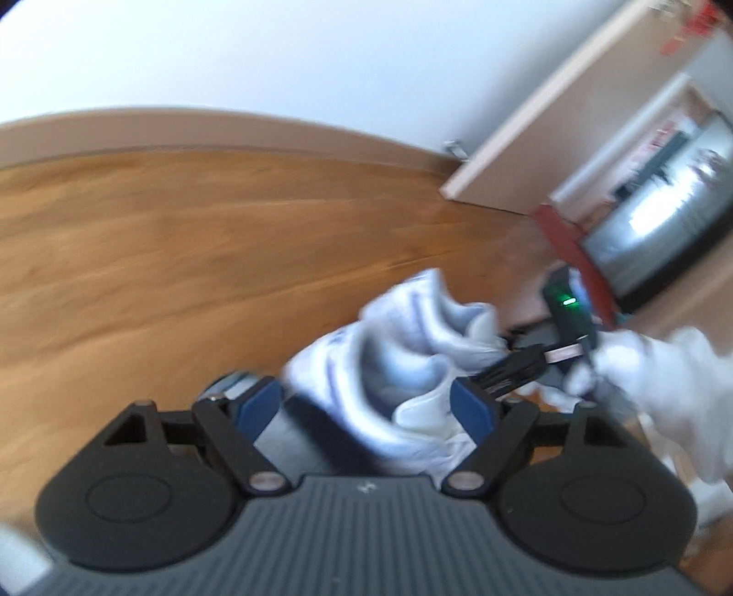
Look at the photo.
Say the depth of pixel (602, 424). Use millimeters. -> The distance from the camera to pixel (602, 424) is 74 millimeters.
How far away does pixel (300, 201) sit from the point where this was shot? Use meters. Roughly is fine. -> The distance from the camera to pixel (300, 201) is 0.34 meters.
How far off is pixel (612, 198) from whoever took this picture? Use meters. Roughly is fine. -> The camera is separated from pixel (612, 198) by 1.92 meters.
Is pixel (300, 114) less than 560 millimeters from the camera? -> Yes
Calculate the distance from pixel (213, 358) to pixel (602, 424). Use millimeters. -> A straight line from pixel (213, 358) to pixel (602, 424) would be 209 millimeters long.
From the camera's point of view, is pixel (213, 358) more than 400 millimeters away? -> No
